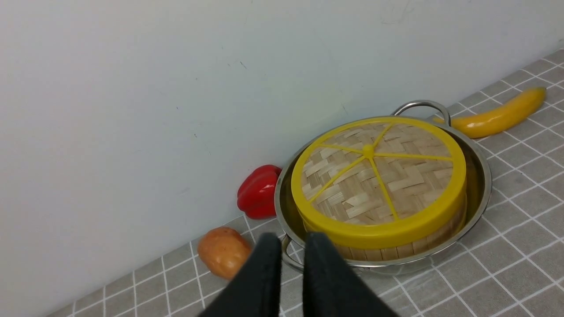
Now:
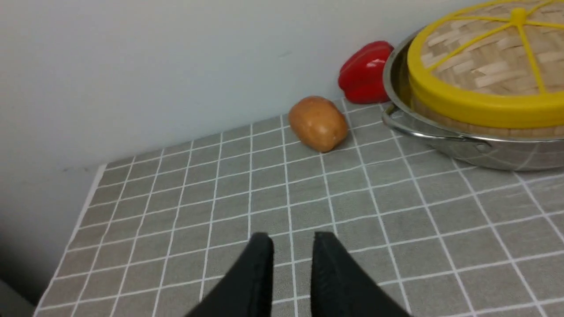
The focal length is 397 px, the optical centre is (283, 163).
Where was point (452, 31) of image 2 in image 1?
[322, 160]
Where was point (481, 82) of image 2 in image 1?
[351, 213]
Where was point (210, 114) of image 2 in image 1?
[118, 257]
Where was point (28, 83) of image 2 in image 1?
out of view
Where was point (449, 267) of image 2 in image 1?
out of view
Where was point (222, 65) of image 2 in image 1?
[123, 213]
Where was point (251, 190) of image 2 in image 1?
out of view
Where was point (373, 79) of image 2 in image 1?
[267, 202]
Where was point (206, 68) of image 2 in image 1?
[107, 219]
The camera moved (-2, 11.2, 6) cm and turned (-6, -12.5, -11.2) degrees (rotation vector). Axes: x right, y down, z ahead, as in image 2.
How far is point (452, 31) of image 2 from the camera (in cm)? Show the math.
Same point in image 1: (322, 160)
Lens distortion: small
Corrected for the turn = (322, 160) rotated by (6, 12.5, 11.2) degrees = (417, 134)
Parallax in y = 134 - 31 = 103 px
Pixels from centre = 134 - 163 = -29 px
Depth = (focal length * move down - pixels from centre * move ahead) / parallax = (397 * 11.2 - (-29) * 6) / 103 = (4446.4 - (-174)) / 103 = 4620.4 / 103 = 44.9 cm
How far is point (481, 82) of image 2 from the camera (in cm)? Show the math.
Same point in image 1: (351, 213)
Lens distortion: small
Corrected for the turn = (351, 213) rotated by (6, 12.5, 11.2) degrees = (436, 195)
Parallax in y = 195 - 82 = 113 px
Pixels from centre = 195 - 163 = 32 px
Depth = (focal length * move down - pixels from centre * move ahead) / parallax = (397 * 11.2 - 32 * 6) / 113 = (4446.4 - 192) / 113 = 4254.4 / 113 = 37.6 cm
